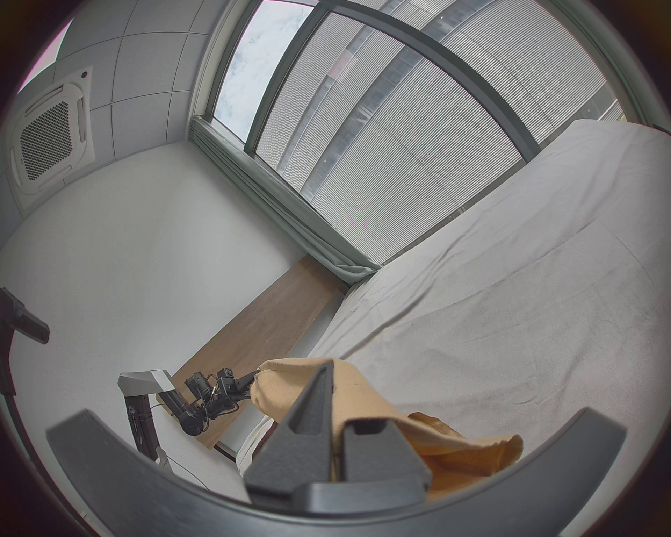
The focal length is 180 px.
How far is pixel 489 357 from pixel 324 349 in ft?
2.642

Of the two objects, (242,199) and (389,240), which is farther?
(242,199)

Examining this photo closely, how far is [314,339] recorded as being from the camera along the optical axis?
1206 mm

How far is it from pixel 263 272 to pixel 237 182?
929 millimetres

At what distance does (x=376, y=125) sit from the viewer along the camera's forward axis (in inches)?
37.26

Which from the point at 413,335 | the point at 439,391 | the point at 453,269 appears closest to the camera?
the point at 439,391

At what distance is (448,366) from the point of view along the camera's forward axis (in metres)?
0.320

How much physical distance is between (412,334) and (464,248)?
40.2cm

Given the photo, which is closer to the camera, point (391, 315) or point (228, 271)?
point (391, 315)

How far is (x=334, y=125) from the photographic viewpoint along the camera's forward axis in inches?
41.59

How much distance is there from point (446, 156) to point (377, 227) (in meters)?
0.659

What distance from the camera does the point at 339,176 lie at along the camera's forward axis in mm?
1235

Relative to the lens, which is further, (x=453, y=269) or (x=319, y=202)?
(x=319, y=202)

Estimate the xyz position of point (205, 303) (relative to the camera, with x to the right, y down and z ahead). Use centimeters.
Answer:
(-80.8, 22.1, 96.9)

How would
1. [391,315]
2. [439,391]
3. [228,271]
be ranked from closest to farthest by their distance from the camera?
[439,391]
[391,315]
[228,271]

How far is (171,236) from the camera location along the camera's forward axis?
1.034m

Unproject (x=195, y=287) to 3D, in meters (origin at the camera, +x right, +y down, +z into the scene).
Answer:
(-0.897, 0.123, 0.981)

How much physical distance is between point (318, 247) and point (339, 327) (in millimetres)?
666

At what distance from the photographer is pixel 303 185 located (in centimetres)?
140.6

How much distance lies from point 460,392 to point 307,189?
1.519 meters

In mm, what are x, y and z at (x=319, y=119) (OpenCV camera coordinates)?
(-108, -1063, 1071)

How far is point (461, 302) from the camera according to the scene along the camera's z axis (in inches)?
17.05

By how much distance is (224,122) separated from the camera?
4.850 ft
